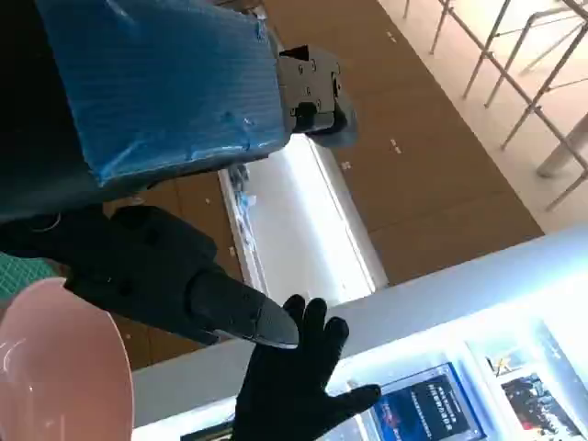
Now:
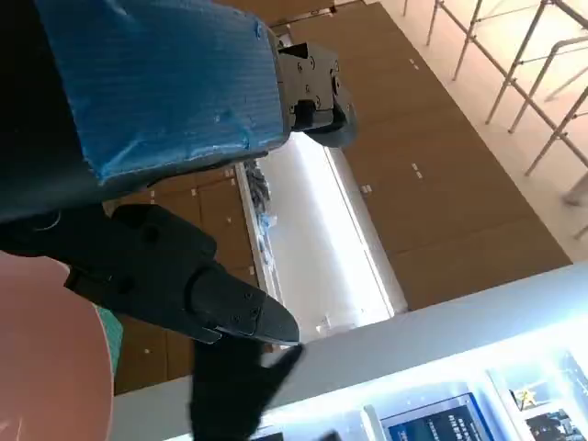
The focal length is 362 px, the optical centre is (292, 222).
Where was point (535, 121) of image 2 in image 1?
[510, 95]
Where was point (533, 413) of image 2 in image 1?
[508, 378]
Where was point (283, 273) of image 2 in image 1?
[264, 252]
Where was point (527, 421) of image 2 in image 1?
[503, 385]
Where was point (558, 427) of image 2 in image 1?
[530, 390]
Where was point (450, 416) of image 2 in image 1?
[430, 385]
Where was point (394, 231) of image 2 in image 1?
[374, 207]
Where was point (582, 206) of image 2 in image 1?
[554, 178]
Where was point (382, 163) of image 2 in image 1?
[361, 140]
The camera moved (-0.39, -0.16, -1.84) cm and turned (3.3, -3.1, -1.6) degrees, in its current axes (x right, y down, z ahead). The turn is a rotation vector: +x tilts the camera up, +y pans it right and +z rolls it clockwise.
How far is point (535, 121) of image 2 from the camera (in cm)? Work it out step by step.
In image 1: (510, 95)
Lens distortion: small
Without the rotation = (510, 95) rotated by (-3.3, 3.1, 1.6) degrees = (537, 120)
Parallax in x = 537 − 535 = 2 px, too small to triangulate
Depth by eye ≈ 263.6 cm
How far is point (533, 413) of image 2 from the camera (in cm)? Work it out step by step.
In image 1: (508, 378)
Lens distortion: small
Without the rotation = (508, 378) rotated by (-3.3, 3.1, 1.6) degrees = (537, 416)
Parallax in x = 537 − 533 = 4 px, too small to triangulate
Depth by eye ≈ 99.2 cm
